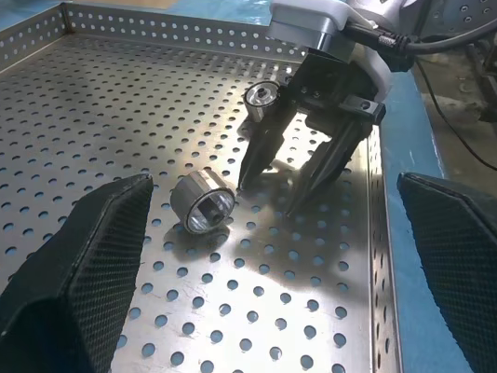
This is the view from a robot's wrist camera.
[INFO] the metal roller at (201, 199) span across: 3.6 cm.
